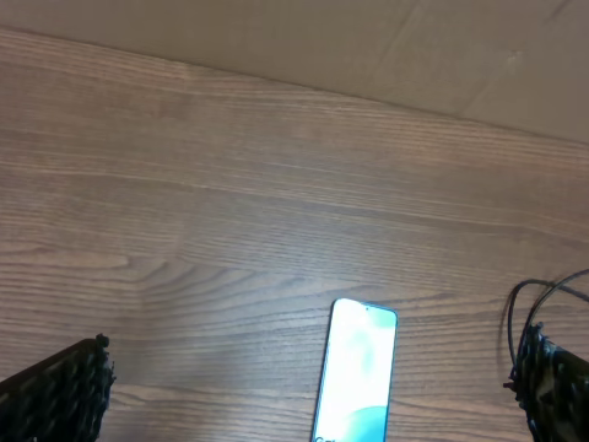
Prompt: Work out whether the spot at pixel (342, 130) or the spot at pixel (406, 339) is the more distant one.
Response: the spot at pixel (342, 130)

Prompt: Is the camera more than 9 in away from the pale board near (425, 50)? Write 1 for yes and 0 for no.
Response: 1

Prompt: please estimate depth for the spot at pixel (254, 319)
Response: 16.6 in

Prompt: How much farther from the viewer is the spot at pixel (161, 330) than the spot at pixel (32, 425)?
Response: 13.2 in

Prompt: Tell me the distance from the camera to the spot at pixel (556, 215).
Response: 21.6 in

